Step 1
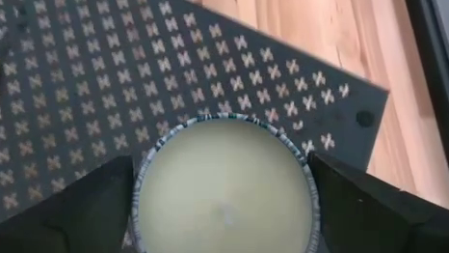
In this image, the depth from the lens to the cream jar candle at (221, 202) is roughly 10 cm.
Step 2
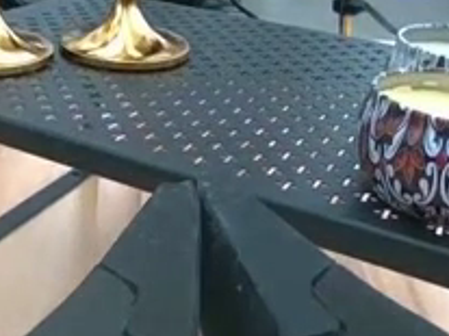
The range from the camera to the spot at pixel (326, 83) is 34 cm.
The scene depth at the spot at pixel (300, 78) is 34 cm.
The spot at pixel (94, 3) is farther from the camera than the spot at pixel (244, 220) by 35 cm.
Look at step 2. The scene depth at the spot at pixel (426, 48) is 29 cm.
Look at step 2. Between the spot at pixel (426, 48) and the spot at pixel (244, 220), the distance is 22 cm.
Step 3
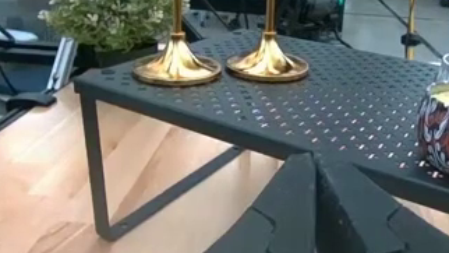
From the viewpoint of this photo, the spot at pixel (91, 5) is 56 cm away.
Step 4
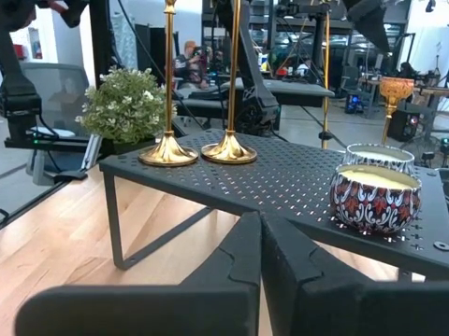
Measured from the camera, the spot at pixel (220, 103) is 129 cm away.
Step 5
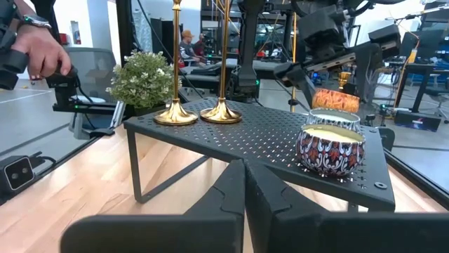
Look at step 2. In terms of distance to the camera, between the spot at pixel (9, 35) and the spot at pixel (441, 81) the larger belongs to the spot at pixel (9, 35).
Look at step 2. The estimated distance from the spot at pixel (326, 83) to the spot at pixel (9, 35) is 15 cm.
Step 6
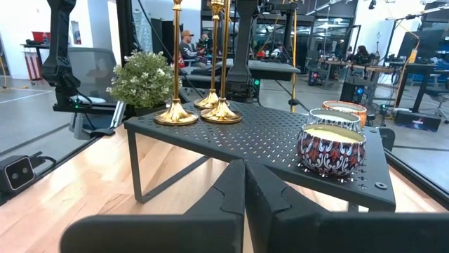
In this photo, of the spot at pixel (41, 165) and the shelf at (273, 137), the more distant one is the spot at pixel (41, 165).
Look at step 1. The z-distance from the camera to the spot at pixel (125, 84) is 16 cm.
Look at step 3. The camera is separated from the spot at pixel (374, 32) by 365 cm.
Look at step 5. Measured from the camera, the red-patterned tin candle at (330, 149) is 20 cm away.
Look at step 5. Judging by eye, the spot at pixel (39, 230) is 30 cm from the camera.
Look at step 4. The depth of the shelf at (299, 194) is 27 cm.
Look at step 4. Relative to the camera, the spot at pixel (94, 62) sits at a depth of 70 cm.
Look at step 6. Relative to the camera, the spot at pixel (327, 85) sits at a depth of 521 cm.
